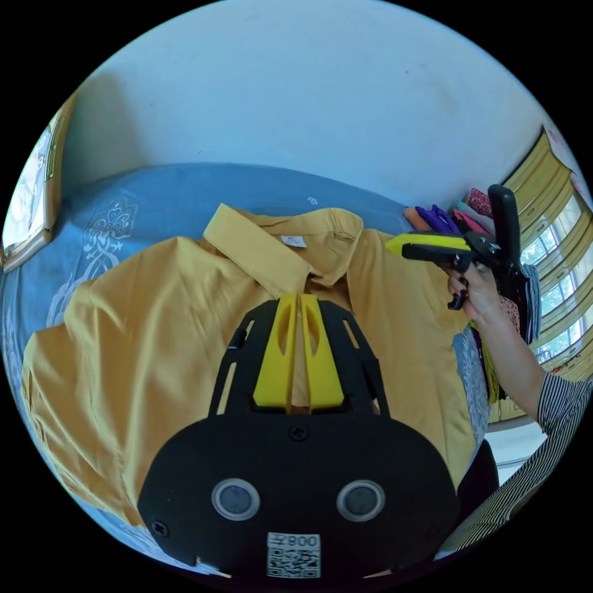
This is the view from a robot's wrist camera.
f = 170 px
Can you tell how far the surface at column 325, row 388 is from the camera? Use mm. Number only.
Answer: 66
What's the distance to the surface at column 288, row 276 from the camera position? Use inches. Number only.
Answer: 9.6
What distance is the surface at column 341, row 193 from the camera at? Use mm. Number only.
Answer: 482
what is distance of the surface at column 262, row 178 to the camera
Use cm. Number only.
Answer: 37.1
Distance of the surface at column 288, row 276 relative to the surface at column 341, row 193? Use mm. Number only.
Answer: 419
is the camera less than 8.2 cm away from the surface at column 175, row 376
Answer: Nope.
